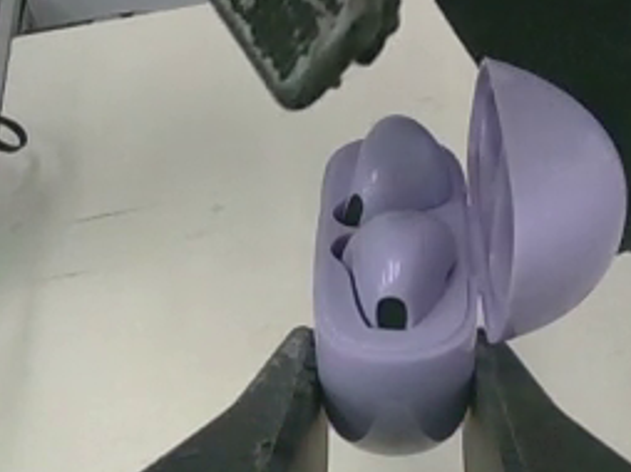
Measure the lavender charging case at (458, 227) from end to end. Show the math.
Actual span ~ 4.6 cm
Edge pixels: (318, 372), (577, 104)
Apparent span = sqrt((577 - 318)**2 + (372 - 104)**2) = 373 px
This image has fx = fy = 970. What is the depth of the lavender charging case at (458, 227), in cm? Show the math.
Depth = focal length * actual span / apparent span = 970 * 4.6 / 373 = 12.0 cm
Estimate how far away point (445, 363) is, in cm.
11.2
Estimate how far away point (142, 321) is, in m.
0.46
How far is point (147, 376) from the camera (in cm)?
43.3
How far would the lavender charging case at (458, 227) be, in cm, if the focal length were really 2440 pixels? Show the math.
Depth = focal length * actual span / apparent span = 2440 * 4.6 / 373 = 30.1 cm
